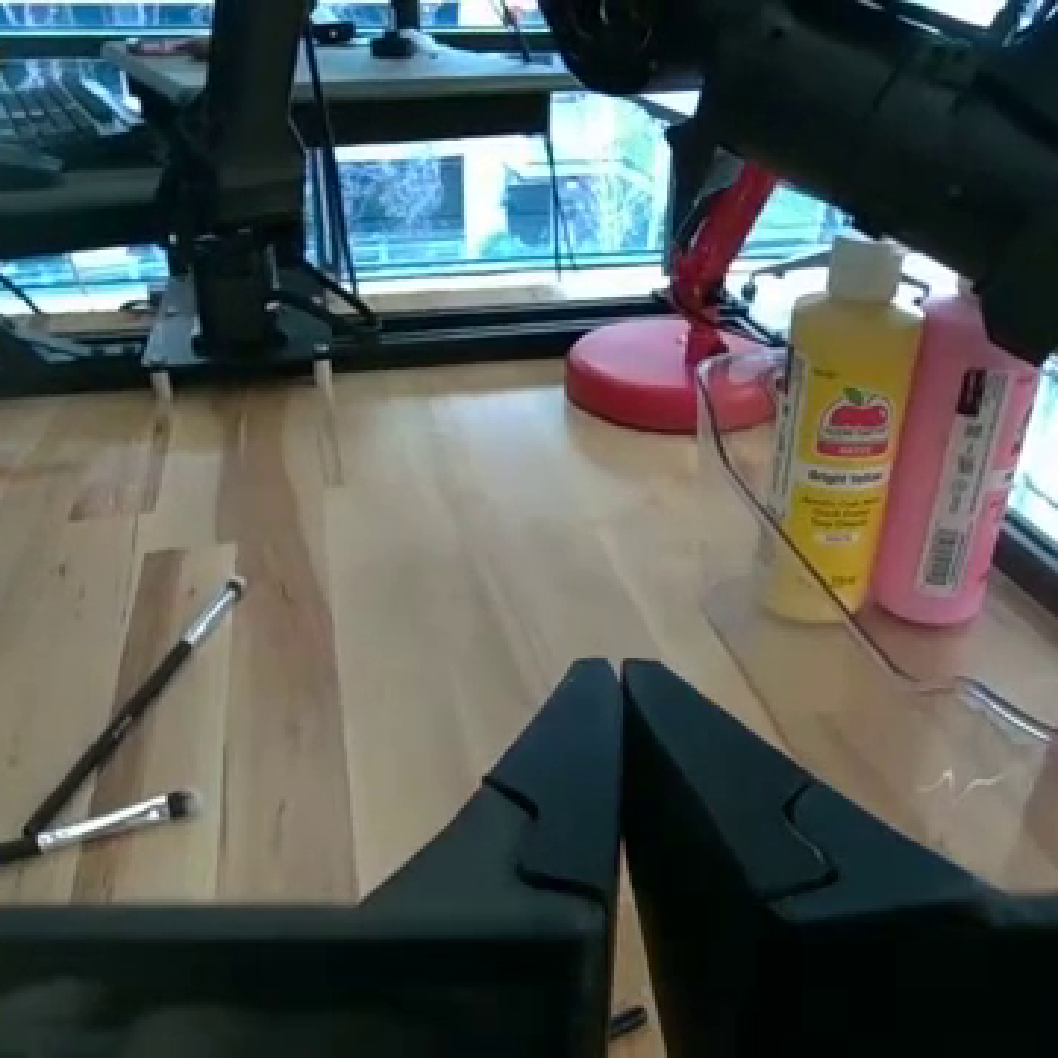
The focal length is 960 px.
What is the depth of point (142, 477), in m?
0.536
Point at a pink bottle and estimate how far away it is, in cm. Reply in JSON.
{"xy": [974, 383], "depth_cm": 35.9}
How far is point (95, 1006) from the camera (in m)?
0.035
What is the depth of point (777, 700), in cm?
37.7
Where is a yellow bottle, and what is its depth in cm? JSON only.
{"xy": [856, 327], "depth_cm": 35.3}
